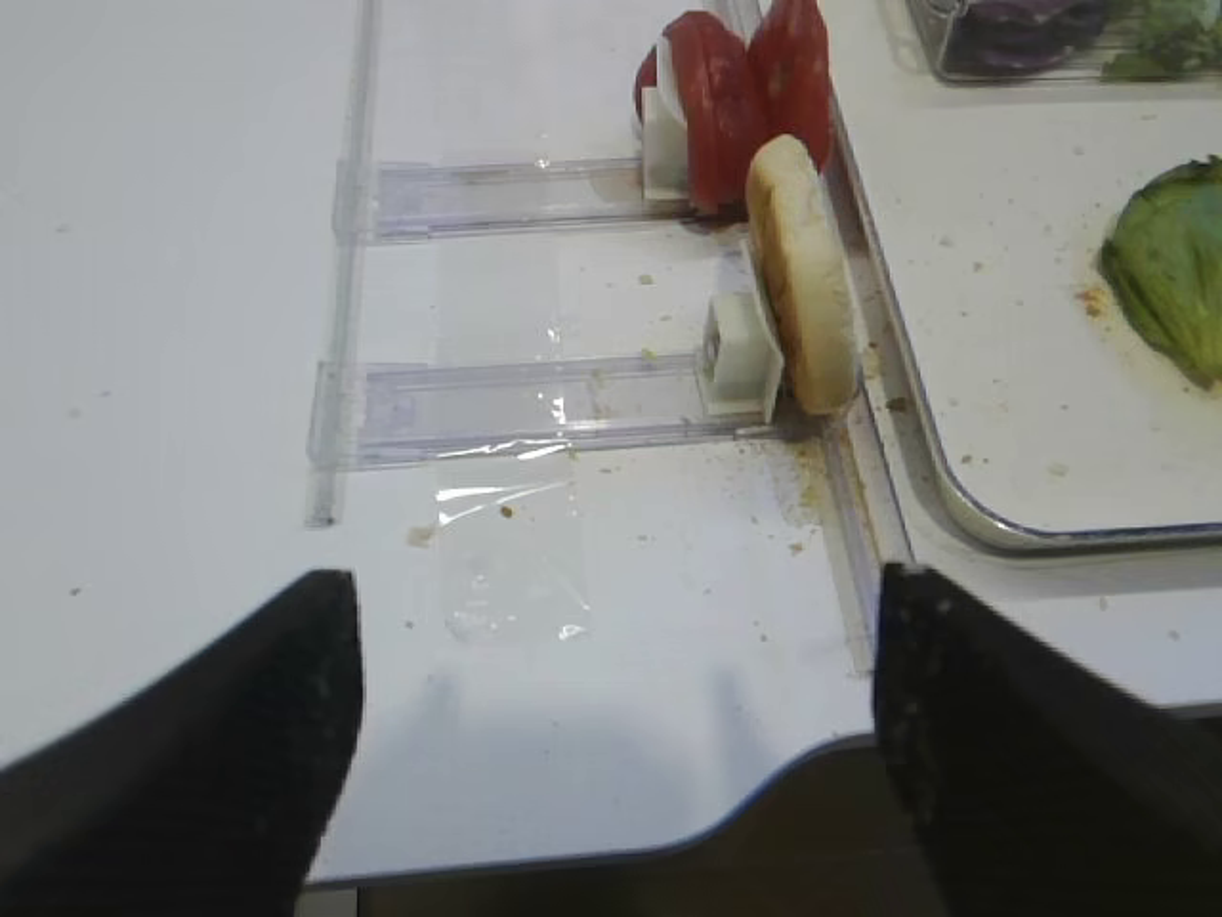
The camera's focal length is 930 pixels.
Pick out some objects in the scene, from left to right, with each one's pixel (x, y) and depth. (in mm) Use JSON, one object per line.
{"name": "clear acrylic rack", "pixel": [506, 279], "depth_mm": 357}
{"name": "red tomato", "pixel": [646, 77], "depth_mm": 372}
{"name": "red tomato", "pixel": [724, 113], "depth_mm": 329}
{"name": "red tomato", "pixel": [787, 52], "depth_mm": 344}
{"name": "bread slice", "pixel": [797, 249], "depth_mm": 251}
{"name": "clear plastic container", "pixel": [965, 41], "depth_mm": 408}
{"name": "green lettuce", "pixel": [1161, 260], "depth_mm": 337}

